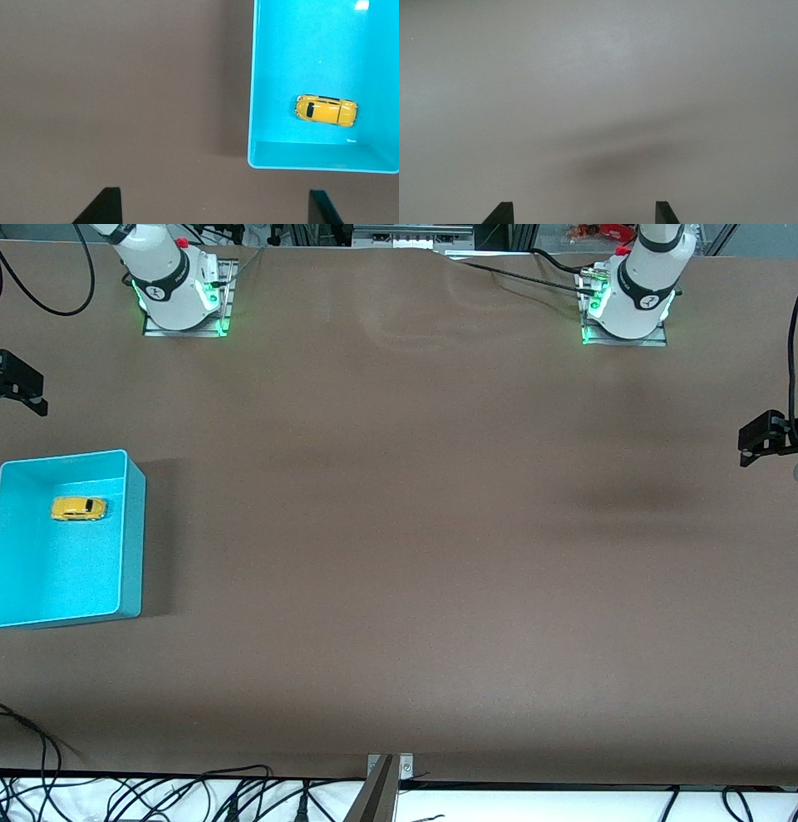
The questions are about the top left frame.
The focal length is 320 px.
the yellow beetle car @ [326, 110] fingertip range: 42 centimeters
